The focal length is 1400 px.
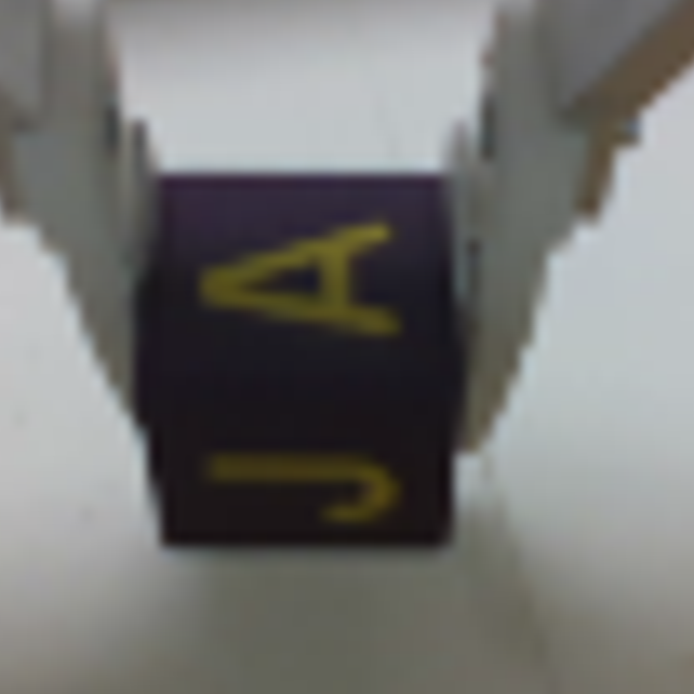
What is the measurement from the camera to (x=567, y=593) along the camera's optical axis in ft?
0.662

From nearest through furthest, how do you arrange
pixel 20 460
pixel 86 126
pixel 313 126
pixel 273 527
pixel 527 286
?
pixel 86 126
pixel 527 286
pixel 273 527
pixel 20 460
pixel 313 126

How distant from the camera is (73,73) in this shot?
14.5cm

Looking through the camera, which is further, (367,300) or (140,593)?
(140,593)

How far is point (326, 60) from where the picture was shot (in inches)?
10.77

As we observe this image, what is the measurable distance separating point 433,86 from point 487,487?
0.297 feet

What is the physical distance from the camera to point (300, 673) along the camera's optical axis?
195 millimetres

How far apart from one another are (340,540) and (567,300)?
64 millimetres

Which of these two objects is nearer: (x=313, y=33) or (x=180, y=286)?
(x=180, y=286)

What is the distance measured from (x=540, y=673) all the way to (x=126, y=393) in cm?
6.9

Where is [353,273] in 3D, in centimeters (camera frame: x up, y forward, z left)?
(0.9, 17.1, -0.1)

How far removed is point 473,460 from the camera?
0.216 metres

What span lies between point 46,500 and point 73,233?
69 mm

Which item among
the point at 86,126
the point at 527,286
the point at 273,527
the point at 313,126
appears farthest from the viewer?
the point at 313,126

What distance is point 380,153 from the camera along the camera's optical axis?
25.8cm

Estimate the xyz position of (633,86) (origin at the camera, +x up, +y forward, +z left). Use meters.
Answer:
(0.025, 0.135, -0.028)

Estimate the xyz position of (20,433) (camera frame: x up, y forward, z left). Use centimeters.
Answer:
(-1.4, 22.0, 5.1)

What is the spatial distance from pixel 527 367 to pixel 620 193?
44mm

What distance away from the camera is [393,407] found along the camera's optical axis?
0.168 meters

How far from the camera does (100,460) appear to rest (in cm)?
21.7

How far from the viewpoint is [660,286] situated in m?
0.238

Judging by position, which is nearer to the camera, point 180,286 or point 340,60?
point 180,286
